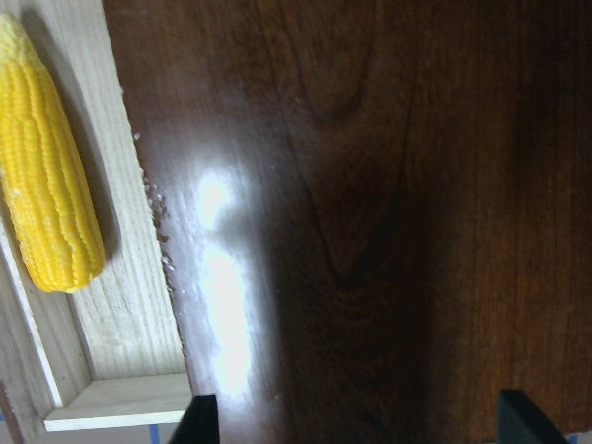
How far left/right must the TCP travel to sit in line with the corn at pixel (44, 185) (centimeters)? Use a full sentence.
Taken left-right from the claw, the corn at pixel (44, 185) is located 19 cm to the left.

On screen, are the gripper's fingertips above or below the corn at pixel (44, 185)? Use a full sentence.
The gripper's fingertips appear below the corn at pixel (44, 185) in the picture.

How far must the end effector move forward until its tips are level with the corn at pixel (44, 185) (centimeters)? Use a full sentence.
Moving straight along its axis, the tool tip reaches the level of the corn at pixel (44, 185) after 14 cm.

